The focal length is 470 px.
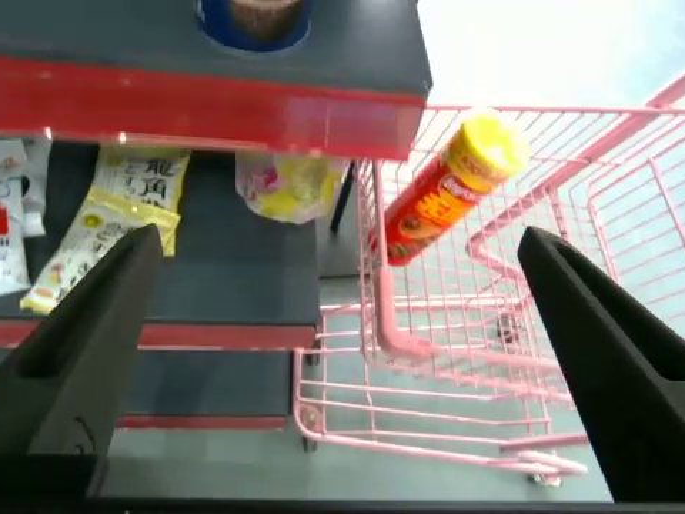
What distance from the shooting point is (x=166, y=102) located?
246mm

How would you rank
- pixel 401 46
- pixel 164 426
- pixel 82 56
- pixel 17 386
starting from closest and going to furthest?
pixel 17 386 → pixel 82 56 → pixel 401 46 → pixel 164 426

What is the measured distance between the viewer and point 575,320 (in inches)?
4.03

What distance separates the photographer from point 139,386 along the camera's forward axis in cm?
91.5

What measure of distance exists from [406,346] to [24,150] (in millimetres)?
564

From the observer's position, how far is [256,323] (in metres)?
0.623

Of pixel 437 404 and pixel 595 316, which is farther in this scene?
pixel 437 404

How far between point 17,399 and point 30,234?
636 millimetres

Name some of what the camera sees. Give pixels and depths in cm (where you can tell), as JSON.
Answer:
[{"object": "orange-red chip canister", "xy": [447, 189], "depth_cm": 46.0}, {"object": "cart", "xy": [590, 116]}]

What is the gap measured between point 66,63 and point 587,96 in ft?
6.487

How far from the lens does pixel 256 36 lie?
238 mm

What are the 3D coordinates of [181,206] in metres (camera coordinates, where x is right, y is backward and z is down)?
(-0.234, -0.669, -0.073)

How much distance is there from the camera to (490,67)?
178.7 cm

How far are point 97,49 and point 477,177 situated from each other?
12.68 inches

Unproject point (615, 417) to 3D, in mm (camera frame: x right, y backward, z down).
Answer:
(49, -89, 29)

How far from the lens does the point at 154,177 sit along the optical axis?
659 millimetres

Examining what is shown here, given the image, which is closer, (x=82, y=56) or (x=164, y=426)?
(x=82, y=56)

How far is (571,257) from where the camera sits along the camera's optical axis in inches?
4.54
